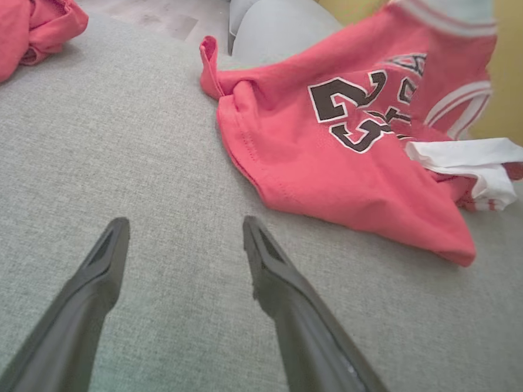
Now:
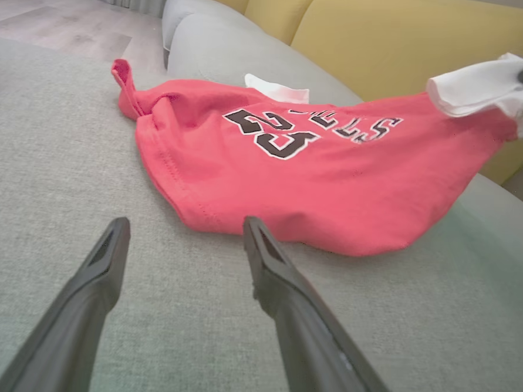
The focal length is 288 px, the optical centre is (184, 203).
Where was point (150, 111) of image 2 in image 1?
[231, 92]
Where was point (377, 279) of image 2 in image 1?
[449, 283]
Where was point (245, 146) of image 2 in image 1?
[321, 135]
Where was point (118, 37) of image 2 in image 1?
[185, 19]
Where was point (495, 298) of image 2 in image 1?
out of view
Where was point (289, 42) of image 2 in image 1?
hidden
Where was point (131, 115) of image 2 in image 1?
[212, 94]
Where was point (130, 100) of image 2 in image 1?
[213, 78]
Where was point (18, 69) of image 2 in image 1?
[109, 41]
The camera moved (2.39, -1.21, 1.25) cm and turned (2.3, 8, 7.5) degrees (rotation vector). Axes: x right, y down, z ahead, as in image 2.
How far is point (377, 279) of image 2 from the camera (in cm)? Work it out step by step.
Match in image 1: (449, 283)
Lens distortion: too large to triangulate
Depth by eye ≈ 19.5 cm
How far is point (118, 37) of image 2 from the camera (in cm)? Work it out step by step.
Match in image 1: (185, 19)
Lens distortion: small
With the camera's turn undone = (185, 19) rotated by (-2.3, -8, -7.5) degrees = (122, 36)
Parallax in x = 122 − 118 = 4 px, too small to triangulate
Depth by eye ≈ 199.1 cm
